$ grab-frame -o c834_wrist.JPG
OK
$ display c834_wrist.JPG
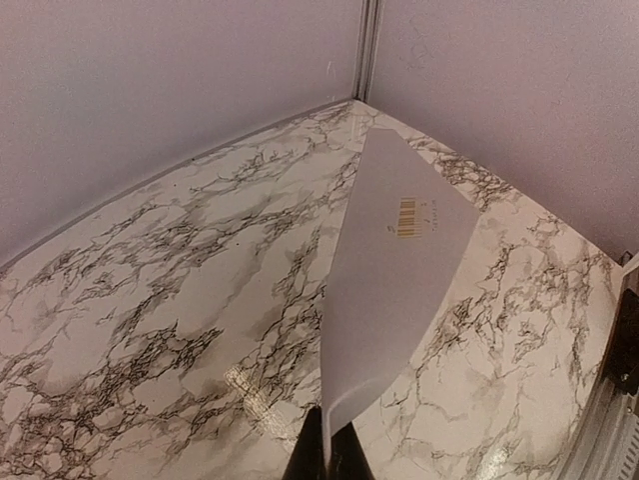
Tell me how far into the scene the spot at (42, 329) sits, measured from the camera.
~32.7 centimeters
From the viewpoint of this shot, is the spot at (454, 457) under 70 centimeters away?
yes
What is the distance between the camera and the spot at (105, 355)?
~32.0 centimeters
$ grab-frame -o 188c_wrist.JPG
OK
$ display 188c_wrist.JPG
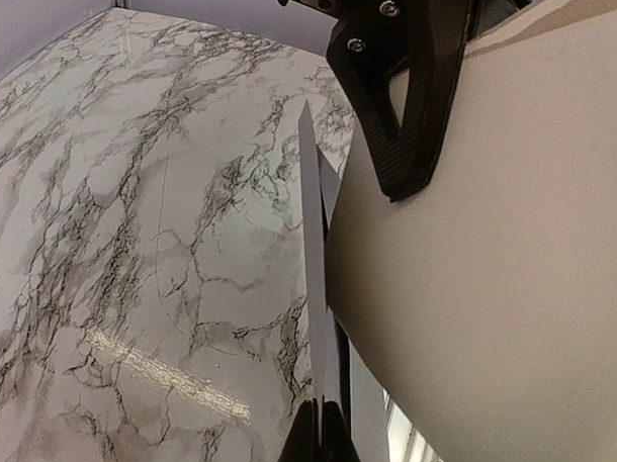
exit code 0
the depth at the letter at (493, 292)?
~7.1 centimeters
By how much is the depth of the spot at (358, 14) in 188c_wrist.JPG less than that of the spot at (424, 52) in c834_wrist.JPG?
53.1 centimeters
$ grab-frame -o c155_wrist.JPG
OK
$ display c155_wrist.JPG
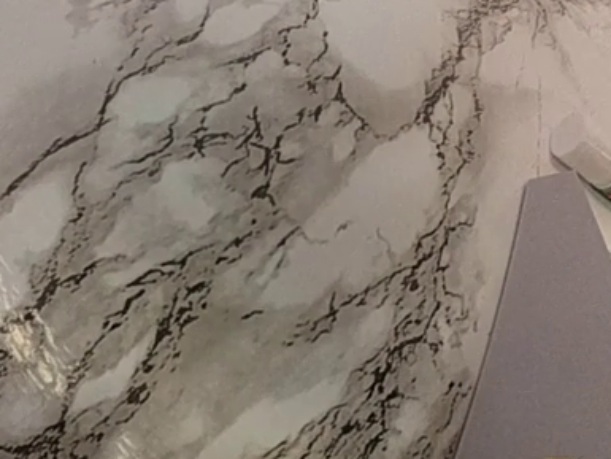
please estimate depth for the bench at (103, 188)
~10.9 centimeters
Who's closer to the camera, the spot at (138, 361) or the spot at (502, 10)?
the spot at (138, 361)
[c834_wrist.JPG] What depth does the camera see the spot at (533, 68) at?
~48.0 centimeters
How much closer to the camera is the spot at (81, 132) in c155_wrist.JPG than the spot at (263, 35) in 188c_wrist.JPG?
49.3 centimeters
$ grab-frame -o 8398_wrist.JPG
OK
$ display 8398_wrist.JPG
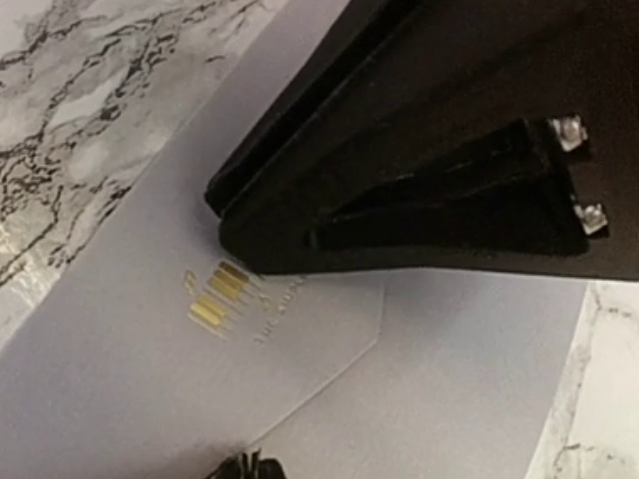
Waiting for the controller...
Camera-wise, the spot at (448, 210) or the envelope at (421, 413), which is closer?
the spot at (448, 210)
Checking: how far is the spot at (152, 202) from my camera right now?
~11.3 centimeters
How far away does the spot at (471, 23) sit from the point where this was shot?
~6.3 centimeters
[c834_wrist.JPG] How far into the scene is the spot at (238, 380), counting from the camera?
~32.1 centimeters
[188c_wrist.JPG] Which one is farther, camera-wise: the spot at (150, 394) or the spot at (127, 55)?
the spot at (127, 55)
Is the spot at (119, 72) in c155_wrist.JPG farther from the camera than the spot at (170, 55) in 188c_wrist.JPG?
no
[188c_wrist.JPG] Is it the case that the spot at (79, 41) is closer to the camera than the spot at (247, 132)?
no
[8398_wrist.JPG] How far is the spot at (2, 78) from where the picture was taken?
~10.9 centimeters
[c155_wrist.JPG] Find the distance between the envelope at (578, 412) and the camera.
~10.9 centimeters
